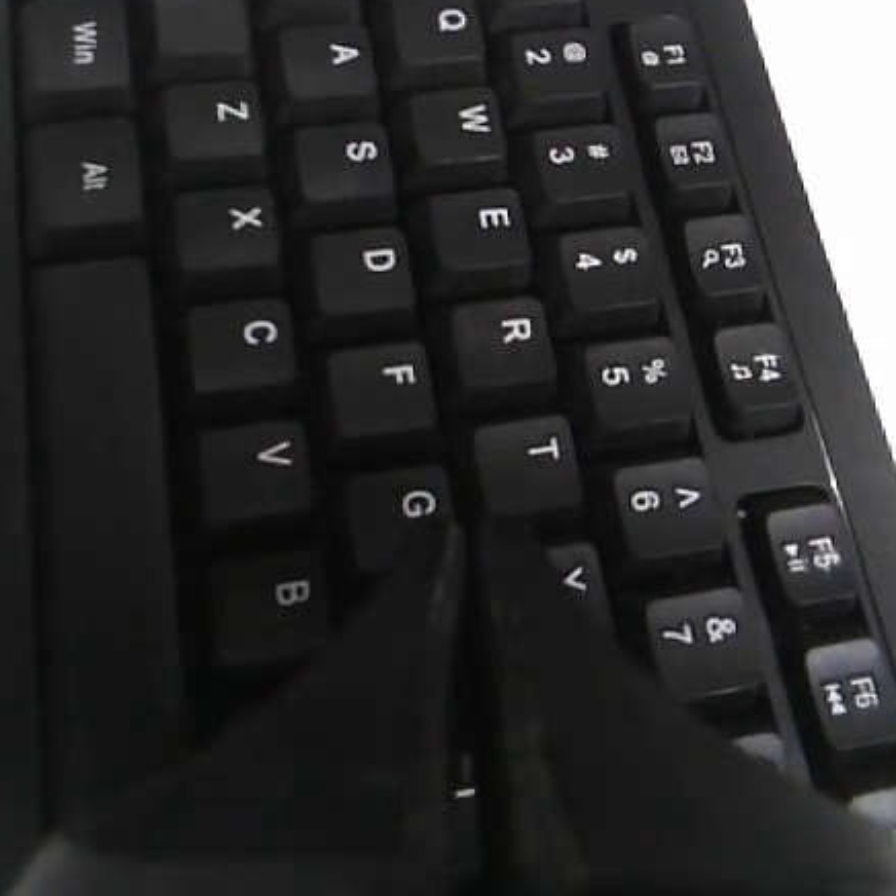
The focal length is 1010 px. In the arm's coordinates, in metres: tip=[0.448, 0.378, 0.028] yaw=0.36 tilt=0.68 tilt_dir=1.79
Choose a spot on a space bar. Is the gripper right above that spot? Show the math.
Space bar: pixel (114, 712)
Going straight down, the gripper lands at: (450, 650)
Offset right in the image ~ -0.043 m
Offset up in the image ~ -0.008 m
Image right, in the arm's axes = (cos(yaw), sin(yaw)) = (cos(0.36), sin(0.36)) = (0.936, 0.352)
Image up, in the arm's axes = (-sin(yaw), cos(yaw)) = (-0.352, 0.936)
Move = offset right * image right + offset up * image up = -0.043 * (0.936, 0.352) + (-0.008) * (-0.352, 0.936) = (-0.037, -0.023) m
Target = tip + move = (0.448, 0.378) + (-0.037, -0.023) = (0.411, 0.355) m
Length of the move = sqrt((-0.037)**2 + (-0.023)**2) = 0.044 m
Lined up (within 0.02 m)? 0.044 >= 0.02, so no
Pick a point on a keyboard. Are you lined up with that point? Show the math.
Keyboard: pixel (338, 229)
Going straight down, the gripper lands at: (450, 650)
Offset right in the image ~ -0.018 m
Offset up in the image ~ 0.062 m
Image right, in the arm's axes = (cos(yaw), sin(yaw)) = (cos(0.36), sin(0.36)) = (0.936, 0.352)
Image up, in the arm's axes = (-sin(yaw), cos(yaw)) = (-0.352, 0.936)
Move = offset right * image right + offset up * image up = -0.018 * (0.936, 0.352) + 0.062 * (-0.352, 0.936) = (-0.039, 0.052) m
Target = tip + move = (0.448, 0.378) + (-0.039, 0.052) = (0.409, 0.430) m
Length of the move = sqrt((-0.039)**2 + 0.052**2) = 0.065 m
Lined up (within 0.02 m)? 0.065 >= 0.02, so no
